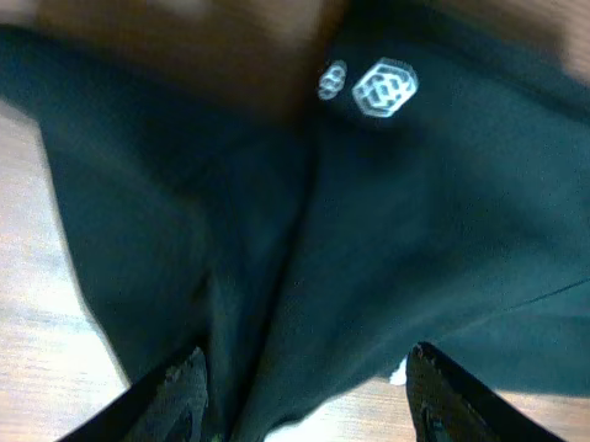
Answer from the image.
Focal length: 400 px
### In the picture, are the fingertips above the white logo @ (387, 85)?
no

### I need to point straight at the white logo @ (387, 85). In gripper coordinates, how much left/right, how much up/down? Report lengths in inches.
right 1.3 in and up 2.0 in

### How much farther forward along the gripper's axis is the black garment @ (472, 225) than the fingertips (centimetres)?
9.7 cm

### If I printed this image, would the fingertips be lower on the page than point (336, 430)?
no

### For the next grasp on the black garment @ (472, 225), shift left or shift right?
right

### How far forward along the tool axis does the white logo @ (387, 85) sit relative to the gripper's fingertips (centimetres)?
9.6 cm

